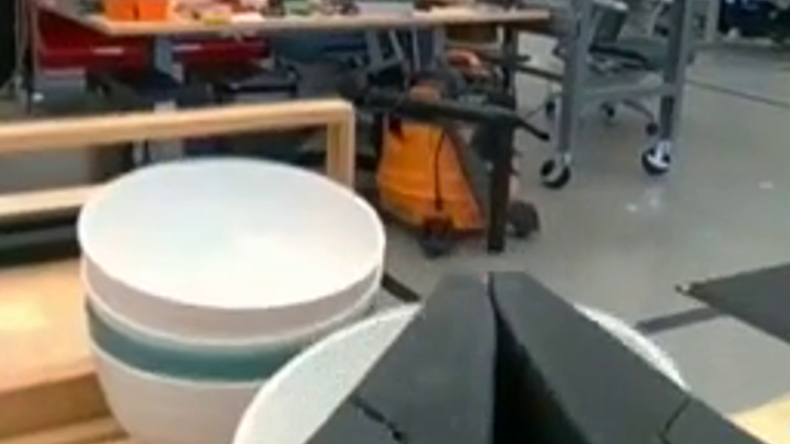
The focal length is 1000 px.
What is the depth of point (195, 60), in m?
3.141
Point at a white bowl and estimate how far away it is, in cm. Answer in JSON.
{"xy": [229, 242], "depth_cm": 52.7}
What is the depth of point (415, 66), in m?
3.386
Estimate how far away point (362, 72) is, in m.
3.457
